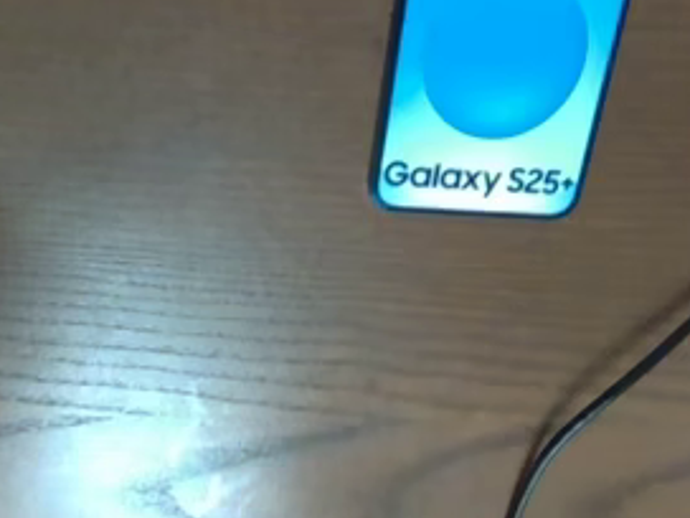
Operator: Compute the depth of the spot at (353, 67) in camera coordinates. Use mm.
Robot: In camera coordinates, the spot at (353, 67) has a depth of 291mm.
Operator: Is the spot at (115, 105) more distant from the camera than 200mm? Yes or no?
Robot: Yes.
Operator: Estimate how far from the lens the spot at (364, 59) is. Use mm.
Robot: From where the picture was taken, the spot at (364, 59) is about 290mm away.
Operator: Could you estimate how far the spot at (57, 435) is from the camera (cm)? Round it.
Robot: Looking through the camera, the spot at (57, 435) is about 31cm away.
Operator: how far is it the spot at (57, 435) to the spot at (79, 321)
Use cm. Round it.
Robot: The vector from the spot at (57, 435) to the spot at (79, 321) has a length of 5cm.
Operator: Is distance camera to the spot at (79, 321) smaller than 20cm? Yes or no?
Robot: No.
